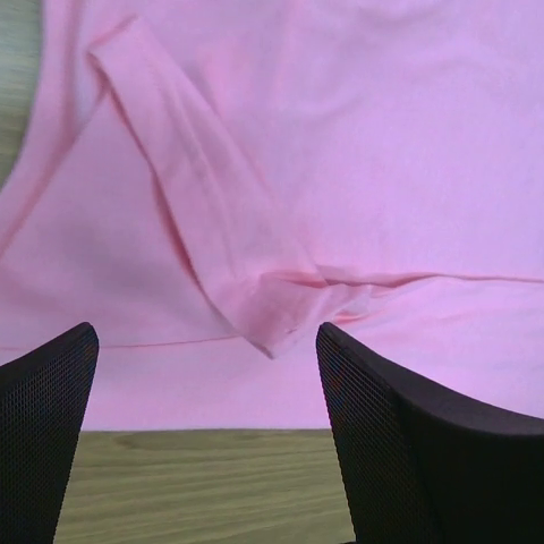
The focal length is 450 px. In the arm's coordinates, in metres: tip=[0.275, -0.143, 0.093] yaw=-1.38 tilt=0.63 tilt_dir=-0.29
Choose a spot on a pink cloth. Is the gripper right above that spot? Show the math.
Pink cloth: pixel (244, 172)
Where the gripper would land: (161, 268)
Offset right in the image ≈ 0.042 m
Offset up in the image ≈ 0.045 m
Image right, in the arm's axes = (cos(yaw), sin(yaw)) = (cos(-1.38), sin(-1.38)) = (0.190, -0.982)
Image up, in the arm's axes = (-sin(yaw), cos(yaw)) = (0.982, 0.190)
Move = offset right · image right + offset up · image up = 0.042 · (0.190, -0.982) + 0.045 · (0.982, 0.190) = (0.052, -0.033) m
Goal = tip + move = (0.275, -0.143) + (0.052, -0.033) = (0.327, -0.176) m
Length of the move = √(0.052² + (-0.033)²) = 0.062 m
Lined up (within 0.02 m)? 0.062 ≥ 0.02, so no
